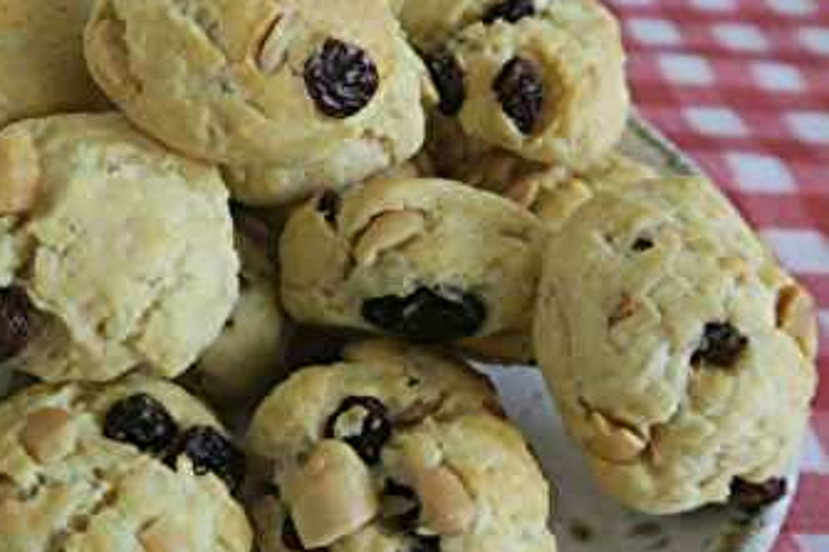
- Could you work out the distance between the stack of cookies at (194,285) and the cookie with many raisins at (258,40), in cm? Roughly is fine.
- 4cm
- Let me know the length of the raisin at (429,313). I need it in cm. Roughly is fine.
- 2cm
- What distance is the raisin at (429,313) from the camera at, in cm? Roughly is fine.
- 29cm
